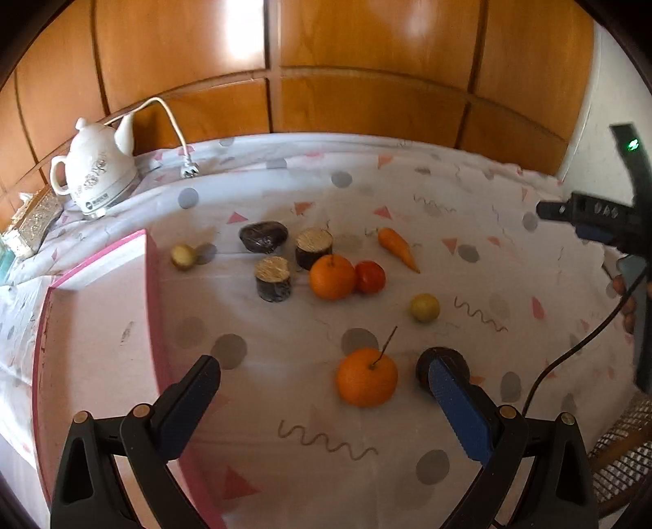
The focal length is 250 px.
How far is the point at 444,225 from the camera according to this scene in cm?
30.2

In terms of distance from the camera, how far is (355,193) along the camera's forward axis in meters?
0.334

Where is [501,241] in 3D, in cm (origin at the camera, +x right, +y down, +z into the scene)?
(25.4, -6.0, 29.0)

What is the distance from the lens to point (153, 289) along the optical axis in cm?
19.5

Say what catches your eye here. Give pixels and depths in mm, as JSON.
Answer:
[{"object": "round stemmed orange", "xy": [367, 377], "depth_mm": 146}, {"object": "patterned cloth", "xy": [285, 358], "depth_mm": 183}]

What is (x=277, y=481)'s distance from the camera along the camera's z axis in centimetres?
12.5

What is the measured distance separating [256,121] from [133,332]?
0.416 meters

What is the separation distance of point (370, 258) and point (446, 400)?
0.187 m

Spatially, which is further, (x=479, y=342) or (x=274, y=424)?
(x=479, y=342)

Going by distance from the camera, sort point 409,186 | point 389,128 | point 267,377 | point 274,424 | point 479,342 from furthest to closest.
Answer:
point 389,128
point 409,186
point 479,342
point 267,377
point 274,424

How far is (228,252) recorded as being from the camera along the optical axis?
0.250 meters

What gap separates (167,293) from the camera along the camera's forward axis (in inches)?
8.37

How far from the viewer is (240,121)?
38.8 centimetres

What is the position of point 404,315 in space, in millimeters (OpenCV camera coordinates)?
(71, 29, 214)

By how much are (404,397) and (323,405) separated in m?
0.060

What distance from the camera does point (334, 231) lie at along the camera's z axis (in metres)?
0.282

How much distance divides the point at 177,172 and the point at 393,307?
43.2cm

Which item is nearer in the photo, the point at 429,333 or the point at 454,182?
the point at 429,333
